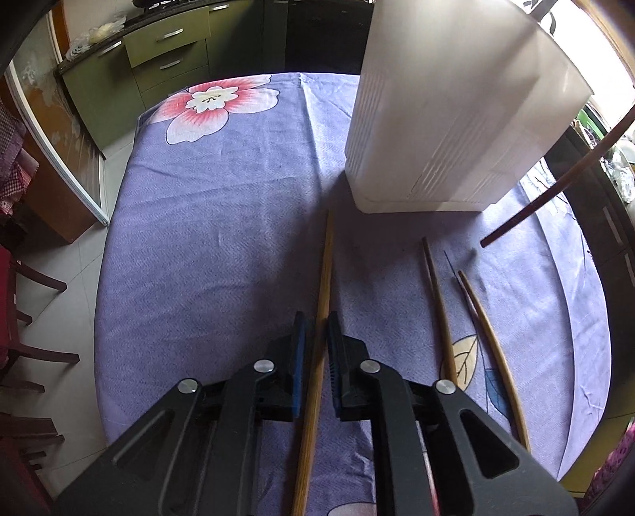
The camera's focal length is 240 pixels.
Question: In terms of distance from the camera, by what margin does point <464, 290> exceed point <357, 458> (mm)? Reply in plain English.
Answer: Something like 48 millimeters.

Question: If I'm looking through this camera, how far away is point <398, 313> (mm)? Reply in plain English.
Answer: Its depth is about 139 millimeters.

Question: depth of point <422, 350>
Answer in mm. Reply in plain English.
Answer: Point <422, 350> sits about 131 millimeters away.

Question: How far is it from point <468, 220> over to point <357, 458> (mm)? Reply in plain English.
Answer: Looks like 194 millimeters.

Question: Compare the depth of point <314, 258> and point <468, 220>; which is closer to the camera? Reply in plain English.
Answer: It's point <314, 258>.

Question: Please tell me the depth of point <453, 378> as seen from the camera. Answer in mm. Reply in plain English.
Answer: I'd estimate 121 millimeters.

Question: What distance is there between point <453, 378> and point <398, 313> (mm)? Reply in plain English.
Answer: That's roughly 57 millimeters.

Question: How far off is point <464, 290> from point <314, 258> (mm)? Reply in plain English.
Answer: Roughly 108 millimeters.

